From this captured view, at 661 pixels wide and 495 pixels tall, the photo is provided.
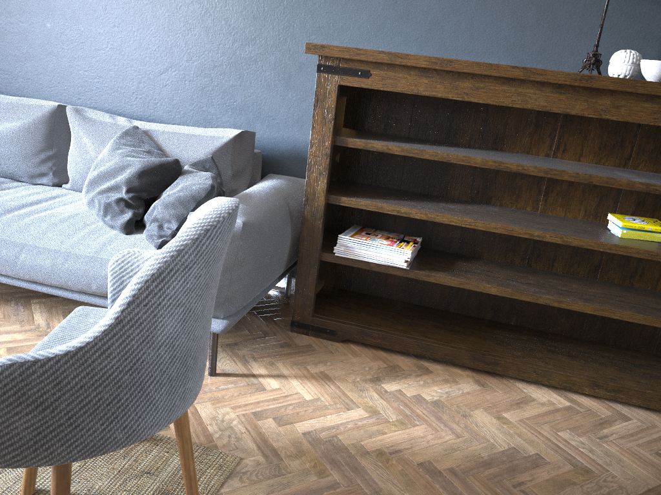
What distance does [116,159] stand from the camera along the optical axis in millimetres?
2199

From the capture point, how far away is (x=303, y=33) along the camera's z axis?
8.23ft

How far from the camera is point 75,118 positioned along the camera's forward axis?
2546 mm

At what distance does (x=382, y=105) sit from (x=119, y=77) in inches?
51.9

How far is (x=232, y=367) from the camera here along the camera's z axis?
2125 millimetres

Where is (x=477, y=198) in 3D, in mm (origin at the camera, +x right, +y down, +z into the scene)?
(633, -252, 2467)

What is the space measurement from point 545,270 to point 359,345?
871mm

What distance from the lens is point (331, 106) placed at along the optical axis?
2.14 m

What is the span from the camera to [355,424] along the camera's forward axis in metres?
1.88

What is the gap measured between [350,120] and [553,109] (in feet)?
2.90

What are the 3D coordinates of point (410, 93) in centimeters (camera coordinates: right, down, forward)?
(29, -59, 205)

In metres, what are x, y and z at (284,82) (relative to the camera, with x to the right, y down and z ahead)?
(-0.21, -0.79, 2.59)

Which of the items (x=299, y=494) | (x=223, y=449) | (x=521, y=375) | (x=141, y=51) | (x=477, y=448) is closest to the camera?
(x=299, y=494)

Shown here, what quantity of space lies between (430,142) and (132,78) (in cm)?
149

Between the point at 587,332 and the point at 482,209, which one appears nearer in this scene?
the point at 482,209

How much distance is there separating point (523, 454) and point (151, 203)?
166 centimetres

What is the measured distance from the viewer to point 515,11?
2268 mm

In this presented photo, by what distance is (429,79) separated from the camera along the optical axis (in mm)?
2022

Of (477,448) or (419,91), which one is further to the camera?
(419,91)

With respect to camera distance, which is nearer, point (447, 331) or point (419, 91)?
point (419, 91)

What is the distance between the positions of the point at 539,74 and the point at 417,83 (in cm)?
41

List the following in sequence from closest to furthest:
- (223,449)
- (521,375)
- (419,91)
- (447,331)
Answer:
(223,449) → (419,91) → (521,375) → (447,331)

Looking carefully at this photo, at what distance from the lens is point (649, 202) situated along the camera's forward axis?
7.52 ft
